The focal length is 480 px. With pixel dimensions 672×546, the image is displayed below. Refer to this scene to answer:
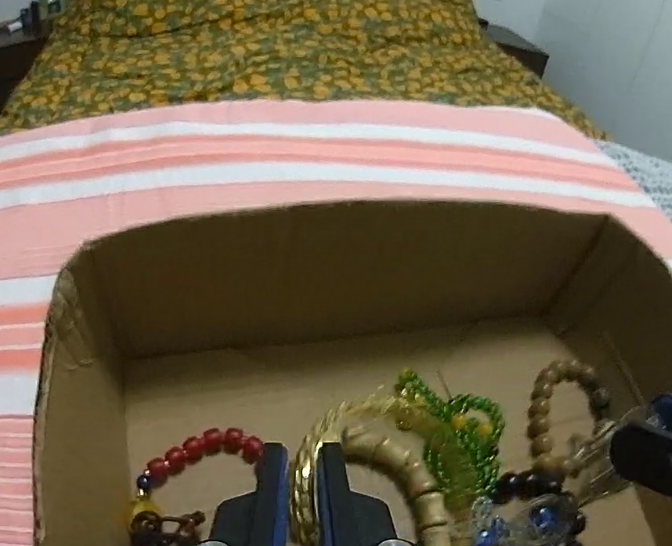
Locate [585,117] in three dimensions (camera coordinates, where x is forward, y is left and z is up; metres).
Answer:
(1.433, -0.846, 0.549)

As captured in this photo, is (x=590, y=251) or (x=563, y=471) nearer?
(x=563, y=471)

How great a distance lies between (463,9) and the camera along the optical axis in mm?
1895

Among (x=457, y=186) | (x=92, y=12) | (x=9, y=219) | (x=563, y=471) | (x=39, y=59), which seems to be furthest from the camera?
(x=92, y=12)

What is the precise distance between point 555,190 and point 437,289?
275 mm

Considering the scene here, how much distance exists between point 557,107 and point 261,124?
1.35 m

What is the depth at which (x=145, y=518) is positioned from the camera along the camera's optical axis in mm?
166

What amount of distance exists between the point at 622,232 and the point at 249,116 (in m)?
0.35

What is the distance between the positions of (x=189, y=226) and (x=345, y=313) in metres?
0.10

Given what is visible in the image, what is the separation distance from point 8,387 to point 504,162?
474 millimetres

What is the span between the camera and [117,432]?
0.20 metres

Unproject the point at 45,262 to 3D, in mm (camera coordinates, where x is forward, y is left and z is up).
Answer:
(289, 197, 13)

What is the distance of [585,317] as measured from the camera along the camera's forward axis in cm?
28.9

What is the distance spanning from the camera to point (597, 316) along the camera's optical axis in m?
0.28

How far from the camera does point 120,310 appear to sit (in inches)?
8.07

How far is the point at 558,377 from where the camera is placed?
0.27 m

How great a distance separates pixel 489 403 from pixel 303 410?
0.337 ft

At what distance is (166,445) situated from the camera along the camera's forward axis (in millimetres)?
210

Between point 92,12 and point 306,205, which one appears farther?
point 92,12

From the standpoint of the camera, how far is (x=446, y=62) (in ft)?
5.28

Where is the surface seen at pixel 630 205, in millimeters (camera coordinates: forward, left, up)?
(480, -338, 87)

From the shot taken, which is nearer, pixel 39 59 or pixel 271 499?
pixel 271 499

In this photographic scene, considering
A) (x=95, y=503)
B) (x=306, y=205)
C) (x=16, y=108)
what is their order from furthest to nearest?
(x=16, y=108) > (x=306, y=205) > (x=95, y=503)
